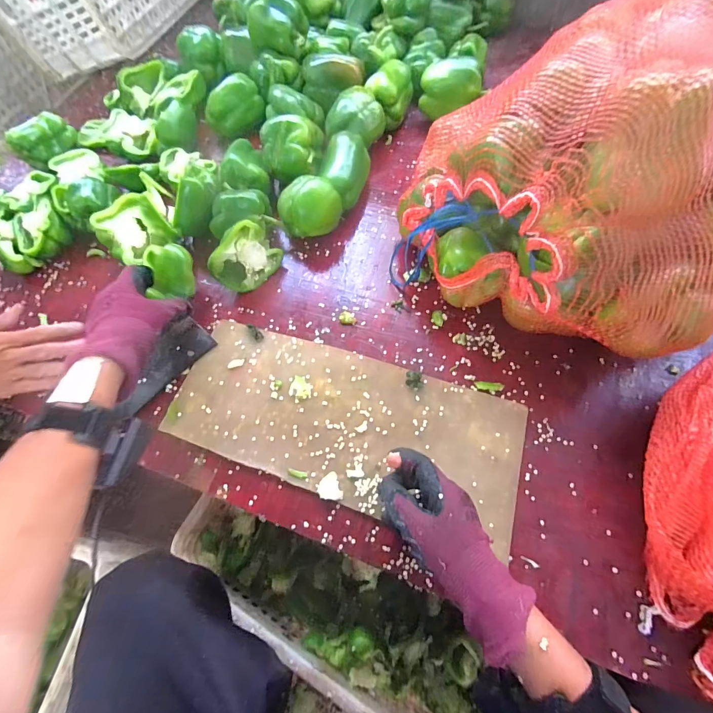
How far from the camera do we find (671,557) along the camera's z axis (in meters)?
0.338

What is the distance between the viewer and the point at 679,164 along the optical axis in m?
0.301

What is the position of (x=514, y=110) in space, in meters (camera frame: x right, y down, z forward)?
(0.160, -0.250, 0.370)

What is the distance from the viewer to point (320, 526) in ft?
1.366

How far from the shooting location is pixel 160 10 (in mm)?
760

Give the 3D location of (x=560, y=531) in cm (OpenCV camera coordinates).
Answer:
(22.2, 19.0, 40.6)

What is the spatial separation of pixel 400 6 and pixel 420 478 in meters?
0.843

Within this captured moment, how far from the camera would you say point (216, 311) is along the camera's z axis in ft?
1.774

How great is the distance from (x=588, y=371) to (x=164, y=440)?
551mm

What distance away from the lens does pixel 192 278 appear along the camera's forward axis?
466mm

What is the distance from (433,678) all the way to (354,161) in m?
0.747

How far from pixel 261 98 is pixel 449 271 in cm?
48.8

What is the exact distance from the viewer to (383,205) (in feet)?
2.022

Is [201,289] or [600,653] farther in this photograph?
[201,289]

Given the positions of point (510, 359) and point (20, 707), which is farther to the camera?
point (510, 359)

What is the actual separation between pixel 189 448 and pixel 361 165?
1.589ft

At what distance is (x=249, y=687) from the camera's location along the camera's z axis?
366 millimetres

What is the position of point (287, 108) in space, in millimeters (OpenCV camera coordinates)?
(-114, -408, 600)

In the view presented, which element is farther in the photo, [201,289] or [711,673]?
[201,289]

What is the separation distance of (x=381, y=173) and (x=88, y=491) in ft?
2.020

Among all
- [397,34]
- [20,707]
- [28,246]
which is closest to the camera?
[20,707]

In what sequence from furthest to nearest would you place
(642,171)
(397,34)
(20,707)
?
(397,34) → (642,171) → (20,707)

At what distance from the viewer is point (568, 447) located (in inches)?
17.43
